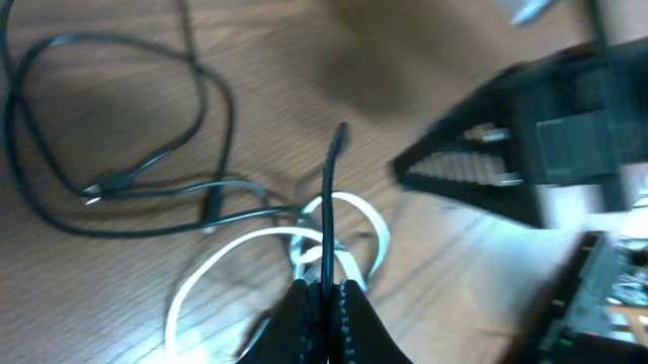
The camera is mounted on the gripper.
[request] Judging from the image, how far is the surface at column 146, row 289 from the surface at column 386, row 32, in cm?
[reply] About 30.8 cm, straight-line.
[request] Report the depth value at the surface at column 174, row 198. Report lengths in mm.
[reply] Estimated at 209 mm.
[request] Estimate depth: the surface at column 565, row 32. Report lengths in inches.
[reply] I'd say 21.6 in.
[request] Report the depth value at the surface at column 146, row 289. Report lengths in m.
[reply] Maybe 0.192 m.
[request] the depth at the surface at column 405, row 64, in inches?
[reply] It's 13.4 in away.
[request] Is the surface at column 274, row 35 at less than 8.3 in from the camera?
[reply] no
